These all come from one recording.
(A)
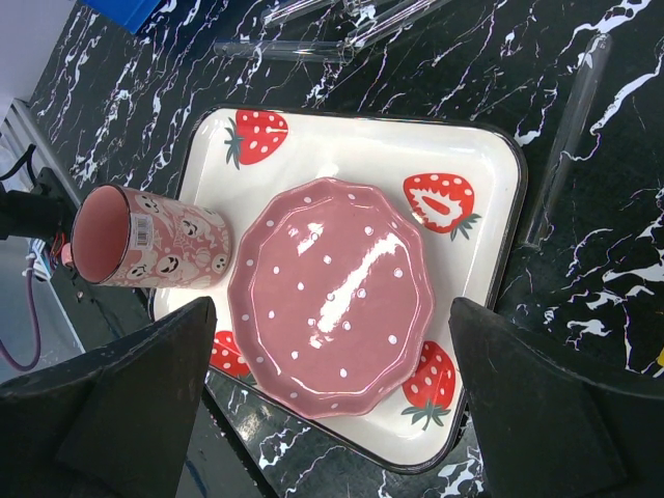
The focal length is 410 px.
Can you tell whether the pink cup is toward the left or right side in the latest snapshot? left
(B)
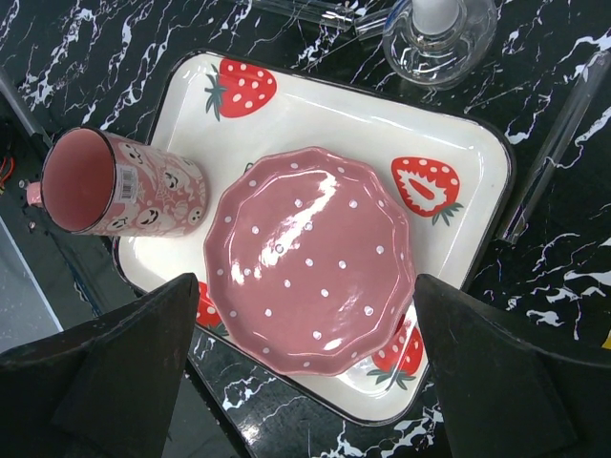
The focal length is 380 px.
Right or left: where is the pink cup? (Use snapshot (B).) left
